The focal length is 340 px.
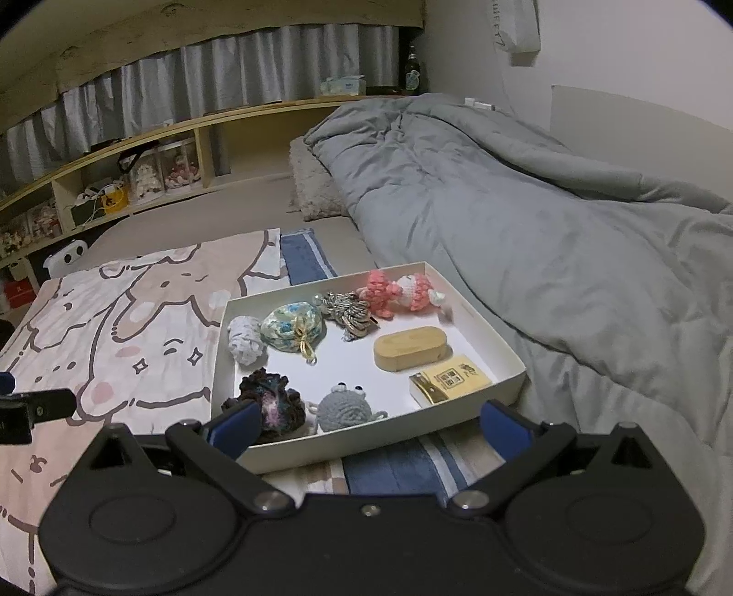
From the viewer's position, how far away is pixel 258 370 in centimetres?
31.8

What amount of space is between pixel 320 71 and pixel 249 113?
47.9 cm

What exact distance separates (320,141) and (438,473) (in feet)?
2.988

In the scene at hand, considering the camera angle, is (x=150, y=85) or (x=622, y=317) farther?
(x=150, y=85)

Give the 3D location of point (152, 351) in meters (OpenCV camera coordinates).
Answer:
(-0.347, 0.055, 0.446)

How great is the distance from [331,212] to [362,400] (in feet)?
2.357

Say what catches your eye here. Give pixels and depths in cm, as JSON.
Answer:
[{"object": "wooden case", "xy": [410, 347], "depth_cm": 39.7}, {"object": "white tray", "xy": [500, 342], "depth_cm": 36.4}]

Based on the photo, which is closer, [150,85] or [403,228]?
[403,228]

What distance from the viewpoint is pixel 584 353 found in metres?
0.268

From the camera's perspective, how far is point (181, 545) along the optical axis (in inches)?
1.50

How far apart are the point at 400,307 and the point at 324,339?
12.1 cm

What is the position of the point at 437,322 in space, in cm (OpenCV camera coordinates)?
(8.8, 0.9, 47.3)

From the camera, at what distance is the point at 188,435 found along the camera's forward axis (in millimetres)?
74

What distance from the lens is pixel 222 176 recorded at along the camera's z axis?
129.9 cm

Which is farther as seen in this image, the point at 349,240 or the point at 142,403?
the point at 349,240

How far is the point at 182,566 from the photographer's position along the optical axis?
3.4 centimetres

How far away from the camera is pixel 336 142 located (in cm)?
85.4

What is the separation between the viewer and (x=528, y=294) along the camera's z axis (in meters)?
0.351
